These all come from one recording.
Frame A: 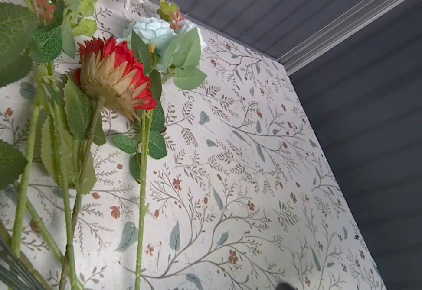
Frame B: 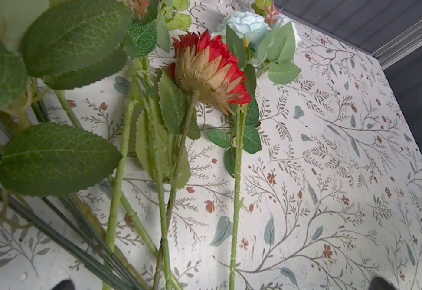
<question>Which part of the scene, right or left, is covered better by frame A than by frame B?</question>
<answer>Right</answer>
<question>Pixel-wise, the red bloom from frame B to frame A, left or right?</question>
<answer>Left</answer>
